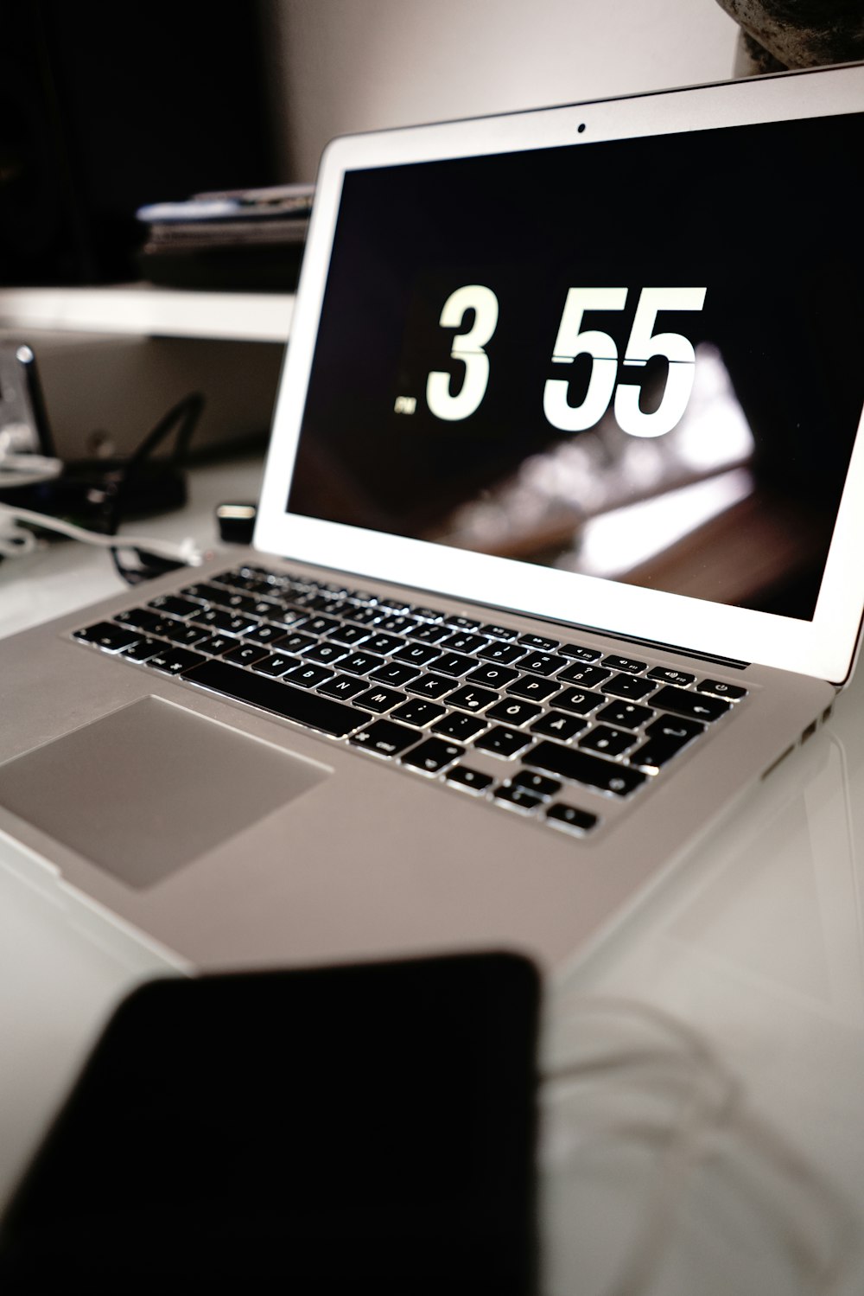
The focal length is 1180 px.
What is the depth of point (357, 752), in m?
0.46
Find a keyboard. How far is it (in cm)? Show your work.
Location: (430, 690)
Edge pixels: (73, 633), (689, 747)
Apparent size = sqrt((689 - 73)^2 + (747 - 633)^2) = 626 px
Actual size ≈ 26.5 cm
Distance from the camera = focal length * actual size / apparent size = 1180 * 26.5 / 626 = 50.0 cm
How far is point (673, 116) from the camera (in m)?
0.53
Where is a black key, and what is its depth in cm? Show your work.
Location: (277, 698)
Edge pixels: (192, 669), (362, 724)
Apparent size = sqrt((362 - 192)^2 + (724 - 669)^2) = 179 px
Actual size ≈ 7.6 cm
Distance from the camera = focal length * actual size / apparent size = 1180 * 7.6 / 179 = 50.1 cm
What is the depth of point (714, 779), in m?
0.43
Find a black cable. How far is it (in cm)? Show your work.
Location: (132, 469)
Edge pixels: (119, 573), (194, 392)
Apparent size = sqrt((194 - 119)^2 + (573 - 392)^2) = 196 px
Actual size ≈ 13.4 cm
Distance from the camera = focal length * actual size / apparent size = 1180 * 13.4 / 196 = 80.7 cm
